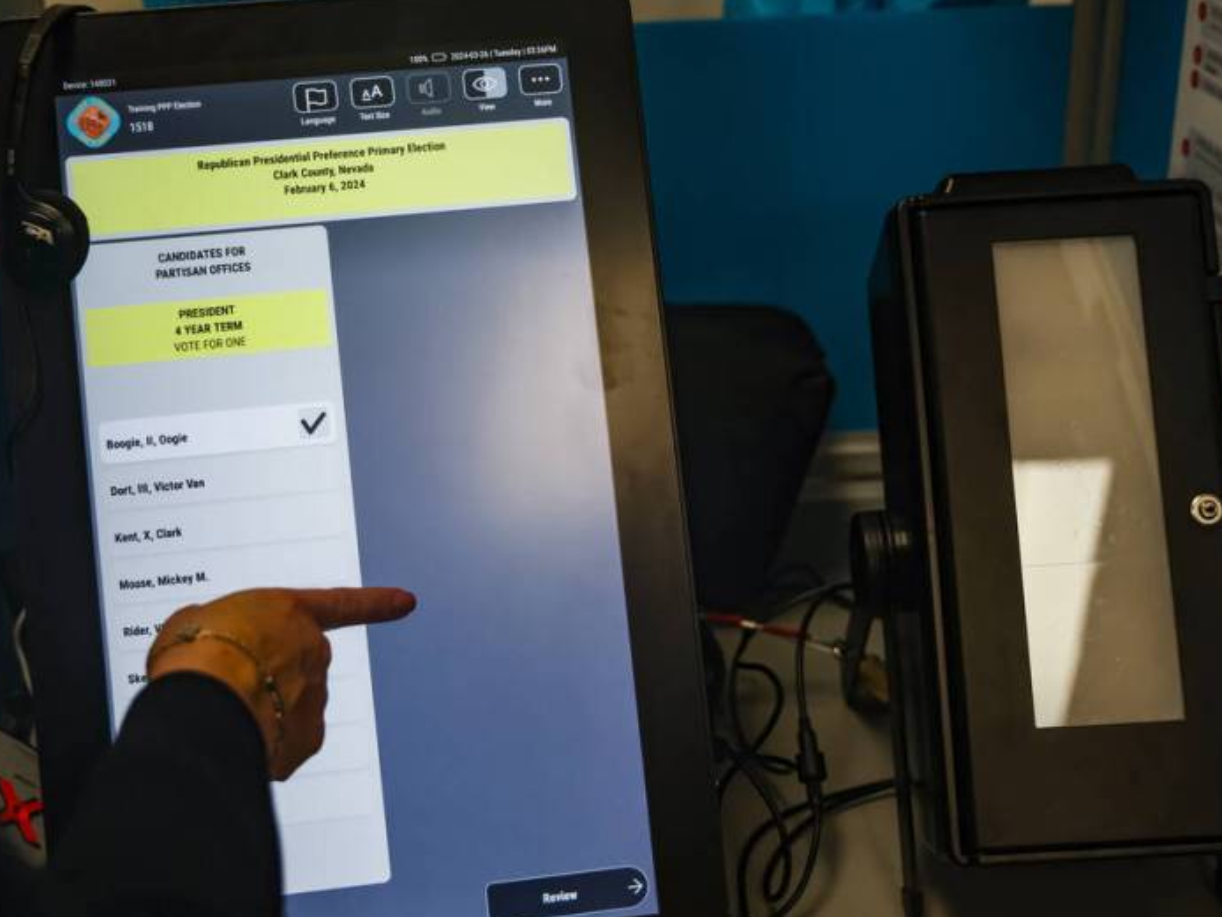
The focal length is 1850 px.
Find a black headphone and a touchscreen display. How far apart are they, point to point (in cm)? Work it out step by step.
Black headphone: pixel (37, 210), depth ≈ 96.6 cm
Touchscreen display: pixel (374, 448), depth ≈ 97.0 cm
Gap in the image plane ≈ 21.5 cm
Depth gap = 97.0 − 96.6 = 0.4 cm
Distance = √(gap in the image plane² + depth gap²) = √(21.5² + 0.4²) = 21.5 cm
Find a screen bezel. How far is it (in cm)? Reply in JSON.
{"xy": [633, 455], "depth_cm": 97.3}
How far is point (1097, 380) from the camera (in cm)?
98.3
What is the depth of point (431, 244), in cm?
97.9
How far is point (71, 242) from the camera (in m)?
0.970
